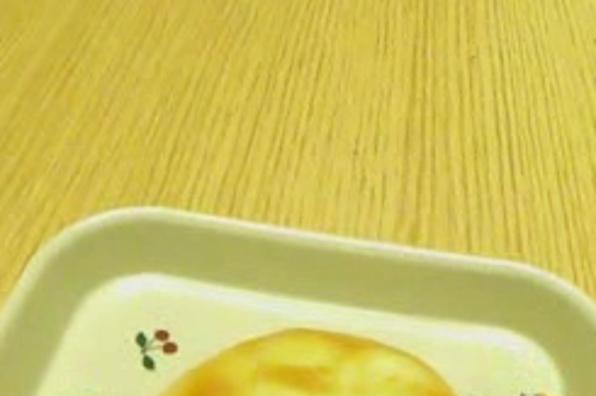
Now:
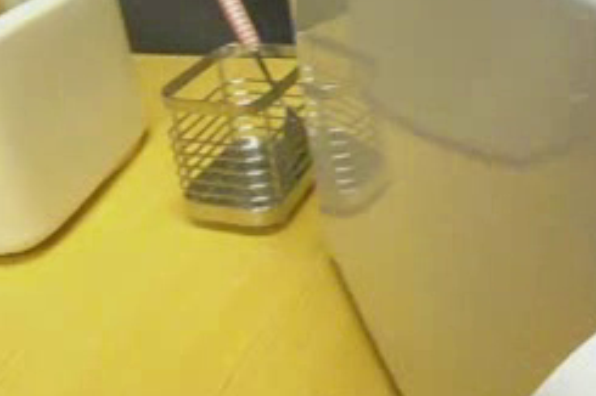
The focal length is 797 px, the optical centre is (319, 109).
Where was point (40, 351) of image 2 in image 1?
out of view
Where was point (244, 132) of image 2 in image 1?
out of view
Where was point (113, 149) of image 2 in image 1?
out of view
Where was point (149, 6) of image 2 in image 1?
out of view
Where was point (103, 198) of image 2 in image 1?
out of view
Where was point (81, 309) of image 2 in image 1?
out of view
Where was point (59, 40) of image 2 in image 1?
out of view
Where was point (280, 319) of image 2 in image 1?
out of view
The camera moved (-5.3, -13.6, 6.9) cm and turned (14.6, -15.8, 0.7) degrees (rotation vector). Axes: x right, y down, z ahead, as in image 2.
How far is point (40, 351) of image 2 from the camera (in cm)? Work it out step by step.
Match in image 1: out of view, so can't triangulate
Depth by eye ≈ 38.8 cm
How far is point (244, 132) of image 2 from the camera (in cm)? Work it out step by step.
Match in image 1: out of view, so can't triangulate
Depth by eye ≈ 47.1 cm
